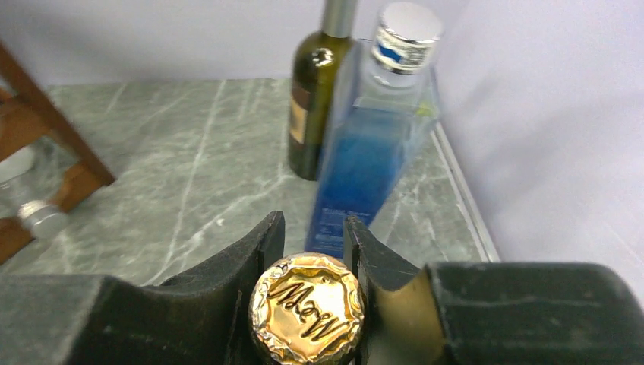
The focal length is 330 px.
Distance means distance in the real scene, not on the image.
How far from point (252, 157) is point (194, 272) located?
15.91 inches

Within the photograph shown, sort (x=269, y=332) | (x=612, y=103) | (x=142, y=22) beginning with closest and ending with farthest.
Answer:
(x=269, y=332) → (x=612, y=103) → (x=142, y=22)

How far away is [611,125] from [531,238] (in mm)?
169

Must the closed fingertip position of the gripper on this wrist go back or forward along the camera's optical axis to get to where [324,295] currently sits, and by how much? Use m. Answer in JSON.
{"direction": "back", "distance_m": 0.069}

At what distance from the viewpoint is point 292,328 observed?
0.077m

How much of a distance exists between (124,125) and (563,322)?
21.66 inches

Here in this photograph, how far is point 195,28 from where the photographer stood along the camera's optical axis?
46.9cm

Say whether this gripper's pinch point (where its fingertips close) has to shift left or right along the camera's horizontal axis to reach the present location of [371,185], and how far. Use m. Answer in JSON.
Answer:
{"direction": "right", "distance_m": 0.039}

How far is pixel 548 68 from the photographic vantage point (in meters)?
0.383

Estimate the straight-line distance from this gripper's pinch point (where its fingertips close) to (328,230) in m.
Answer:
0.190

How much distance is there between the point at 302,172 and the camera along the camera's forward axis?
45.4 cm

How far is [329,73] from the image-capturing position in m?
0.306

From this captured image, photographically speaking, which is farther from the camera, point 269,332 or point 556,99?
point 556,99

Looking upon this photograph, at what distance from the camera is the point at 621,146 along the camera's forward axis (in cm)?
31.4

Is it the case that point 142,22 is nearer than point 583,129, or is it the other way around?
point 583,129

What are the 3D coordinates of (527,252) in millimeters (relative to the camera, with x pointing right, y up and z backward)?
(267, -95, -437)

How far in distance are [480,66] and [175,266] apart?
1.661 feet

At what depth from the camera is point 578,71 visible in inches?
13.71

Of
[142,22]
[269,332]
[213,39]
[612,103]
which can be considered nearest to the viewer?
[269,332]

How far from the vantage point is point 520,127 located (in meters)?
0.433

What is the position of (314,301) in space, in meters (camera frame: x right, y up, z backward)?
(-0.003, -0.029, -0.079)

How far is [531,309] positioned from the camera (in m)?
0.031

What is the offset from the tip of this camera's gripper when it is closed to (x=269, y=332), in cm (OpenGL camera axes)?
(-0.8, -1.7, 7.3)

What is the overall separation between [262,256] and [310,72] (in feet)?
0.820

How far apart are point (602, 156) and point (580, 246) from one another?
103 millimetres

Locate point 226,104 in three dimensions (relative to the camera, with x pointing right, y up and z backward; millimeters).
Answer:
(-159, 120, -516)

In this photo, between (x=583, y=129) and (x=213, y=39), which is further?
(x=213, y=39)
